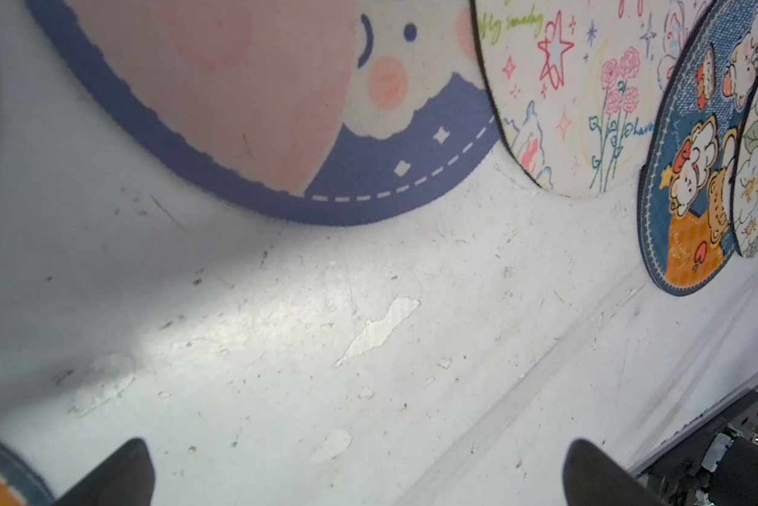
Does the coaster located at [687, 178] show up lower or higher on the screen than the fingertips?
higher
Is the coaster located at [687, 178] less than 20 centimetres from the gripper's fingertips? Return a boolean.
false
